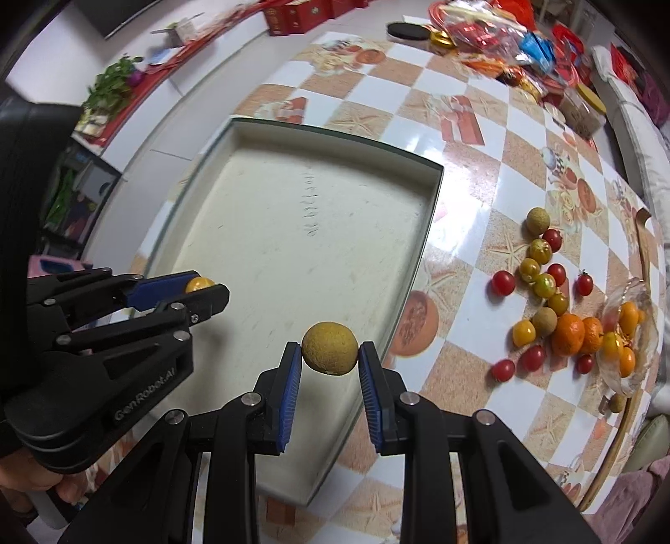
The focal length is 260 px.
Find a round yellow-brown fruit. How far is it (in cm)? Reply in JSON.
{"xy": [329, 344], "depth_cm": 11.7}
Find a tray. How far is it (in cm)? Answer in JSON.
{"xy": [313, 221], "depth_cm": 21.5}
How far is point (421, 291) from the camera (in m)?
0.199
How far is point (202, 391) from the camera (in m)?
0.200
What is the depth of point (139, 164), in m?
1.046
